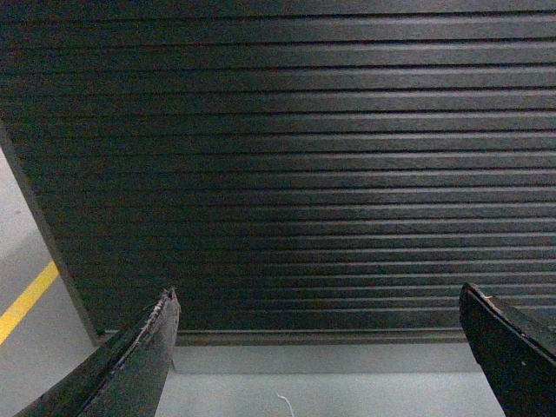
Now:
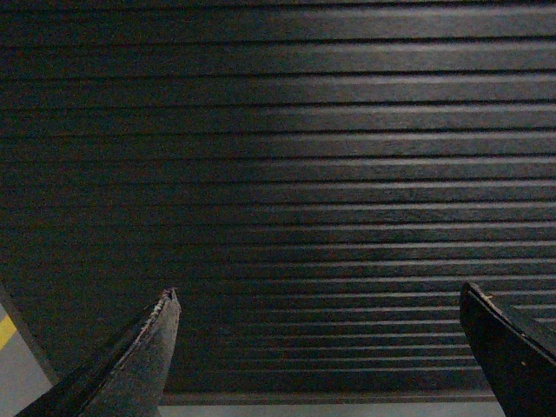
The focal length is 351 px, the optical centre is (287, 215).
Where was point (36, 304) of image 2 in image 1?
[79, 248]
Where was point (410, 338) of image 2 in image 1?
[391, 280]
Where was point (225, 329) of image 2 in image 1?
[235, 271]
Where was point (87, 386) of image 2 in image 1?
on the gripper
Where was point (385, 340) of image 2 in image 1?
[370, 281]
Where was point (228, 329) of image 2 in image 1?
[238, 271]
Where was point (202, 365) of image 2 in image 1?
[216, 305]
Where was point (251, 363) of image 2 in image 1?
[257, 304]
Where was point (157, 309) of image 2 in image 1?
on the gripper
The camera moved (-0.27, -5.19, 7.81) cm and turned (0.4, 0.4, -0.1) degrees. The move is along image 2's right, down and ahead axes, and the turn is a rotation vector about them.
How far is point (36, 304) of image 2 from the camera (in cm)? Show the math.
Same point in image 1: (79, 248)
Lens distortion: small
With the camera's turn undone = (79, 248) rotated by (-0.4, -0.4, 0.1) degrees = (75, 250)
Shift in y = 250 − 304 = -54 px
Pixels from centre = 250 − 215 = 35 px
Depth = (focal length × move down − pixels from centre × move ahead) ÷ shift = (351 × (-5.19) − 35 × 7.81) ÷ (-54) = (-1821.69 − 273.35) ÷ (-54) = -2095.04 ÷ (-54) = 38.8 cm
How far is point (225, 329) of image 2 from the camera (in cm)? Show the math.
Same point in image 1: (235, 271)
Lens distortion: small
With the camera's turn undone = (235, 271) rotated by (-0.4, -0.4, 0.1) degrees = (232, 273)
Shift in y = 273 − 329 = -56 px
Pixels from centre = 273 − 215 = 58 px
Depth = (focal length × move down − pixels from centre × move ahead) ÷ shift = (351 × (-5.19) − 58 × 7.81) ÷ (-56) = (-1821.69 − 452.98) ÷ (-56) = -2274.67 ÷ (-56) = 40.6 cm
